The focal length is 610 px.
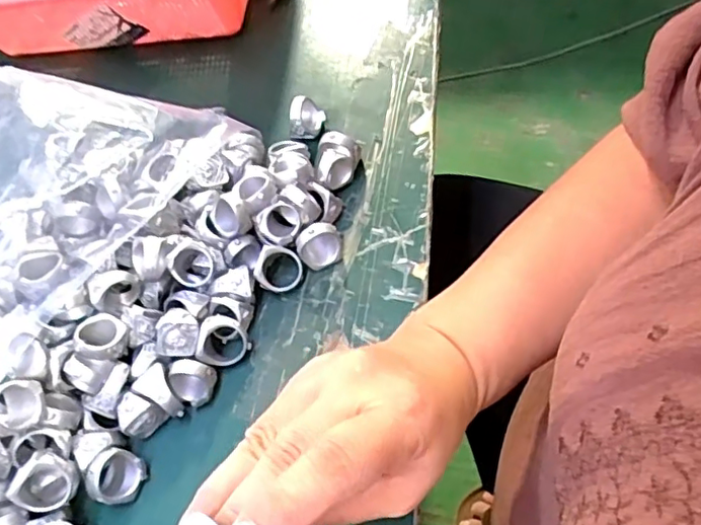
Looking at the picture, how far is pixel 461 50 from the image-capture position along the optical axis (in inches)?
64.31

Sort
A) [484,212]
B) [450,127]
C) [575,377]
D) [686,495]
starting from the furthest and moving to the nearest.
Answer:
[450,127] > [484,212] > [575,377] > [686,495]

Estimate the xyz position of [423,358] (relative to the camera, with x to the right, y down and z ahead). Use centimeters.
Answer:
(3.1, 4.1, 25.9)

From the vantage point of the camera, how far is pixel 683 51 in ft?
0.935

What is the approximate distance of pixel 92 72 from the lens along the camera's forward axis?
49.0 cm

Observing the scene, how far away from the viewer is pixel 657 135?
0.273 meters

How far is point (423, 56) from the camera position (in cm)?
44.3

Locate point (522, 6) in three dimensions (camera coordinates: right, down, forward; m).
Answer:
(0.432, -0.644, 1.547)

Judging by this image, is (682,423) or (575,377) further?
(575,377)

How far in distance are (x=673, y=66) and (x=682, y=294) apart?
0.134 meters

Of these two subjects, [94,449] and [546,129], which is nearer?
[94,449]

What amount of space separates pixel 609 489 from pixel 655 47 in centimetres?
20.6

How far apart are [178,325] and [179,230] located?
6.9cm

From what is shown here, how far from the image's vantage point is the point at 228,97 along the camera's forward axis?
44.7 cm

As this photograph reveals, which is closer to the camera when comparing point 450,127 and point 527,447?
point 527,447

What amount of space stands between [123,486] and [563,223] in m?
0.259

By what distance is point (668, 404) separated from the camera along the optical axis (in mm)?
193

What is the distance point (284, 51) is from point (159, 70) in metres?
0.102

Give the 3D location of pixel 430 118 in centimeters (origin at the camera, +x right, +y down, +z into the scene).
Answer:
(5.4, -9.7, 41.3)

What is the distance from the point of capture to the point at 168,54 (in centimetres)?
48.9

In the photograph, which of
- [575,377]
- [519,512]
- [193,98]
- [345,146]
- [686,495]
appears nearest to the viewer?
[686,495]

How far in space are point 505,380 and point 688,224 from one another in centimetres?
10.3

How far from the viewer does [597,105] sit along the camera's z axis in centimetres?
132.8
